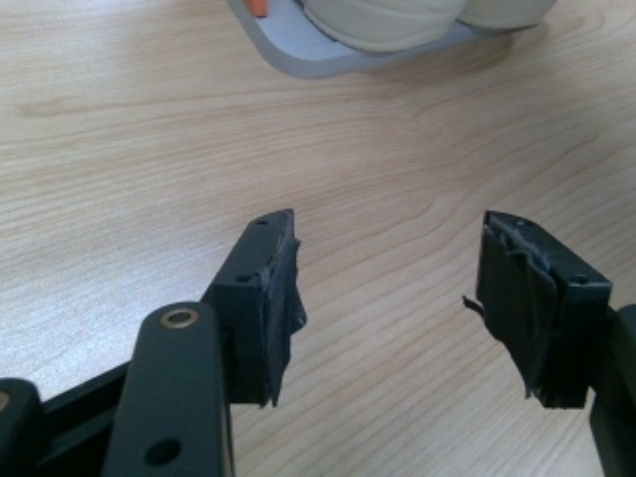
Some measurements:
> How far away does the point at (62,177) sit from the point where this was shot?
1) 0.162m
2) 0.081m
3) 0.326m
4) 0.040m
1
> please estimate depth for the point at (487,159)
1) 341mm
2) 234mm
2
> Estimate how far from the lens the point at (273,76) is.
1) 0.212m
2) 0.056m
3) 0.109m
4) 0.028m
1
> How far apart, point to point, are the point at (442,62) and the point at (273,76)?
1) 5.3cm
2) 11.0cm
2
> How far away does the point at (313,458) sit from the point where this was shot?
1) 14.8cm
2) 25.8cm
1
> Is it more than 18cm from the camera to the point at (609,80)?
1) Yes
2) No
1
